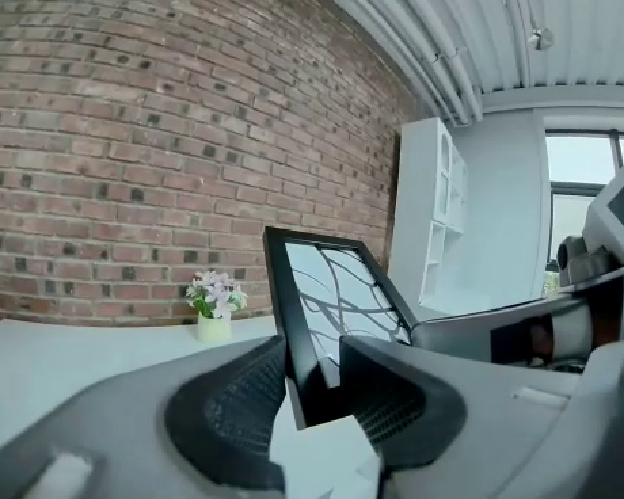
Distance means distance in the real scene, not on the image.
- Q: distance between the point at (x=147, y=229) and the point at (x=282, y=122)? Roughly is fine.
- roughly 25 inches
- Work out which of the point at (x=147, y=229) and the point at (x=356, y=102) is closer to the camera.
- the point at (x=147, y=229)
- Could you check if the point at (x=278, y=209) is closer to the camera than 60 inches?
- yes
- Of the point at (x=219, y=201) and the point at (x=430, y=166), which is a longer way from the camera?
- the point at (x=430, y=166)
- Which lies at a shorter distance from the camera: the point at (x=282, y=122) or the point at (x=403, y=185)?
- the point at (x=282, y=122)
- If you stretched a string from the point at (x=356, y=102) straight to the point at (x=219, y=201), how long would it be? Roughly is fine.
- roughly 36 inches
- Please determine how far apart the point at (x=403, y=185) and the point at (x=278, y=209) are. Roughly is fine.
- roughly 34 inches
